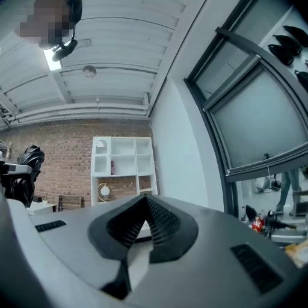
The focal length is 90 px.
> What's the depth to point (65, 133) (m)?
It's about 1.43 m away.
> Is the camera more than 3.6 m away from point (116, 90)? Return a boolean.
false
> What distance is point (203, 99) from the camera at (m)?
Looks like 1.18 m.
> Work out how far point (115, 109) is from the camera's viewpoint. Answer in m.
About 1.64 m from the camera.
